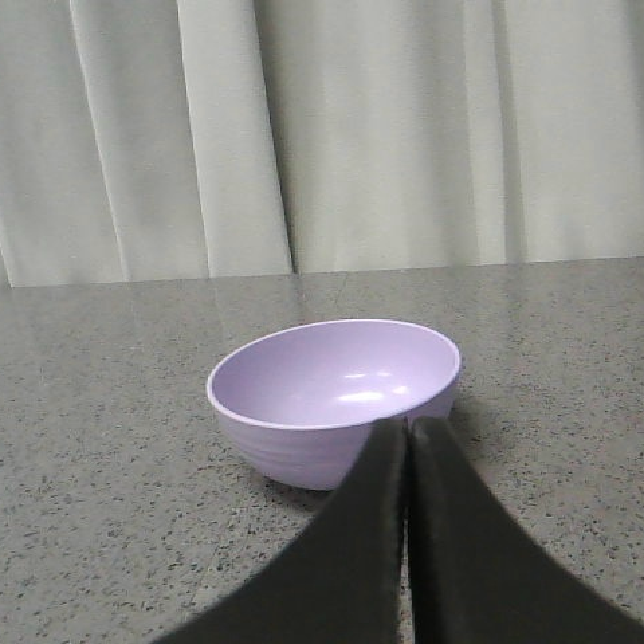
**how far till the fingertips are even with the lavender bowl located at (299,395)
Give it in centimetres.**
25.1 centimetres in the pointing direction.

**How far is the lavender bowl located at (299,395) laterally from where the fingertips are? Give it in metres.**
About 0.064 metres left.

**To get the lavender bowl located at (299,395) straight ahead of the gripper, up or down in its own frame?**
The gripper should go down.

